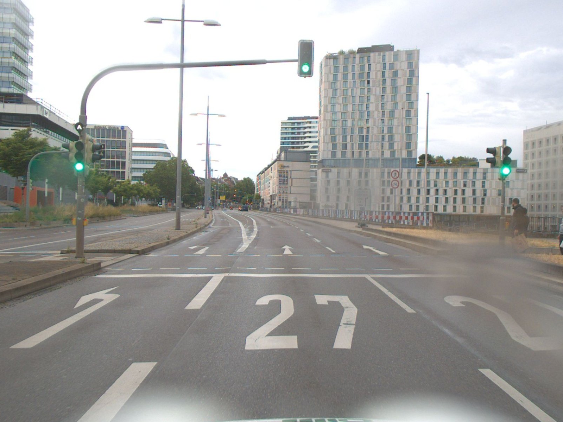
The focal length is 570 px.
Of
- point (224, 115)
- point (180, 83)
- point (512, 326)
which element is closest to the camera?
point (512, 326)

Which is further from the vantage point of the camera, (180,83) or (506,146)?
(180,83)

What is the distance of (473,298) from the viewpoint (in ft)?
32.1

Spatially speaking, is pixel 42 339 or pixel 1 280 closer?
pixel 42 339

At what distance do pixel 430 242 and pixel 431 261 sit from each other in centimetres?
535

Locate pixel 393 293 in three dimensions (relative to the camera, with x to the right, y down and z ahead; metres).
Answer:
(2.05, 1.43, 10.31)

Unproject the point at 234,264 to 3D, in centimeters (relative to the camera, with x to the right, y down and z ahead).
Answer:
(-124, 137, 1528)

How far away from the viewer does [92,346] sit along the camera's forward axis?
6426 mm

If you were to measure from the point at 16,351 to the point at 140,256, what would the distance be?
12020 mm

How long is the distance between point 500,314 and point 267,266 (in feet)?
25.4

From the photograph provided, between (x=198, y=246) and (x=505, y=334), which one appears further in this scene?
(x=198, y=246)

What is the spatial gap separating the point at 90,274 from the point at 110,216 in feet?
187

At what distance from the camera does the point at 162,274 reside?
1337 centimetres

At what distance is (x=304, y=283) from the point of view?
37.5ft

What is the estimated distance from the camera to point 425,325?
294 inches

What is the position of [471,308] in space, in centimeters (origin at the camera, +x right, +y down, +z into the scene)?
(297, 146, 881)

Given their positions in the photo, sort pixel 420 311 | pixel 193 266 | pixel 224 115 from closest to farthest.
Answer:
pixel 420 311 → pixel 193 266 → pixel 224 115

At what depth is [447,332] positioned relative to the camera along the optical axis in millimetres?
7032

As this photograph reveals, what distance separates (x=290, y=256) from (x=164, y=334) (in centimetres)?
1123

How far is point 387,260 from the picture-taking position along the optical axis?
1634 cm

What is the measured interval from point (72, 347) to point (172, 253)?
42.9ft

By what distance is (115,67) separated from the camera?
16.4 meters

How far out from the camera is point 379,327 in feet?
24.4
